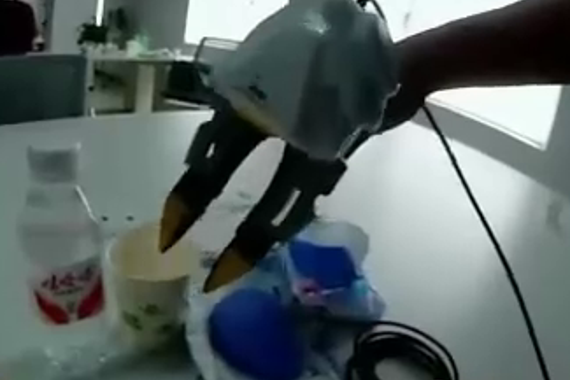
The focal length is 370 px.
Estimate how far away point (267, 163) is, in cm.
75.4
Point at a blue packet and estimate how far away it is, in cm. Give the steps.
Pixel: (283, 323)
Edges: (210, 319), (305, 351)
Apparent span = √((305 - 210)² + (351 - 319)²) = 100 px
Physical span ≈ 8.8 cm
Distance from the camera = focal length × physical span / apparent span = 370 × 8.8 / 100 = 32.6 cm
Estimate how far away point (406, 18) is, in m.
2.174
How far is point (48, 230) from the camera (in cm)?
19.8
